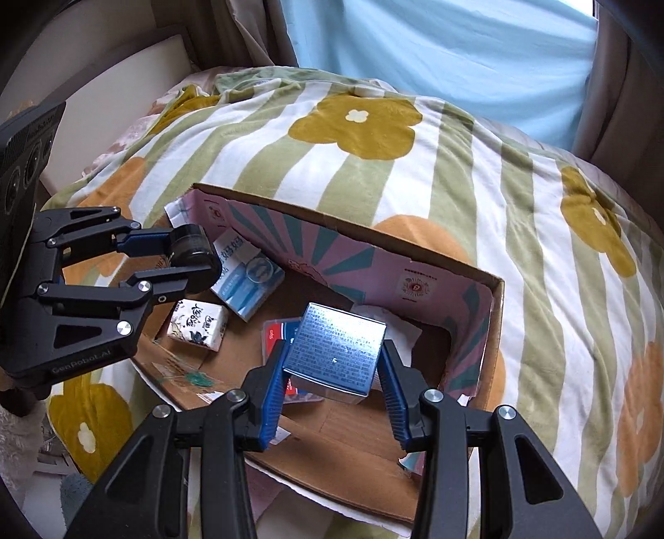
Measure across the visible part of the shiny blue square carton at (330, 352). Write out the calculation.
True span ≈ 3.8 cm
Opposite edges: (290, 341), (376, 366)
Span in pixels = √((376 - 290)² + (366 - 341)²) = 90 px
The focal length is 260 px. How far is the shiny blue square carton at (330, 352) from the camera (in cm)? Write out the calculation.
Depth = focal length · true span / span in pixels = 260 · 3.8 / 90 = 11.0 cm
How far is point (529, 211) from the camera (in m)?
0.329
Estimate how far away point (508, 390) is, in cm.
19.2
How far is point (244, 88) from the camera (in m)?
0.498
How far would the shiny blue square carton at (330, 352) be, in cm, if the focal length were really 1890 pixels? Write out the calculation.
Depth = focal length · true span / span in pixels = 1890 · 3.8 / 90 = 79.8 cm
